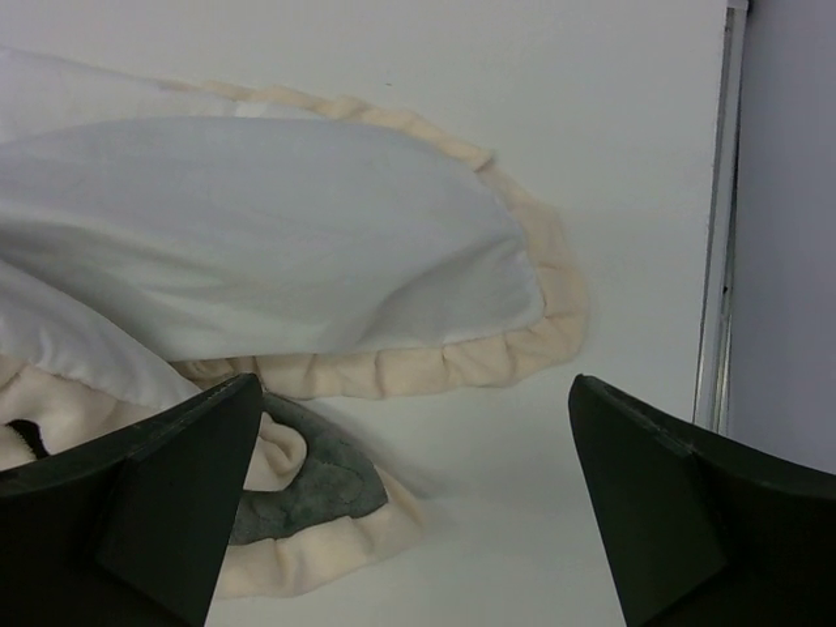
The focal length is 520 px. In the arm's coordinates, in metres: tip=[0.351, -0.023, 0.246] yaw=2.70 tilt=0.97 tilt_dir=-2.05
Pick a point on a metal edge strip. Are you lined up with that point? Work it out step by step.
Metal edge strip: pixel (715, 209)
Going straight down, the gripper lands at: (400, 376)
Gap right in the image ≈ 0.254 m
Gap up in the image ≈ 0.132 m
Image right, in the arm's axes = (cos(yaw), sin(yaw)) = (cos(2.70), sin(2.70)) = (-0.904, 0.427)
Image up, in the arm's axes = (-sin(yaw), cos(yaw)) = (-0.427, -0.904)
Move = gap right · image right + gap up · image up = 0.254 · (-0.904, 0.427) + 0.132 · (-0.427, -0.904) = (-0.286, -0.011) m
Goal = tip + move = (0.351, -0.023) + (-0.286, -0.011) = (0.065, -0.034) m
Length of the move = √((-0.286)² + (-0.011)²) = 0.286 m
Lined up (within 0.02 m)? 0.286 ≥ 0.02, so no
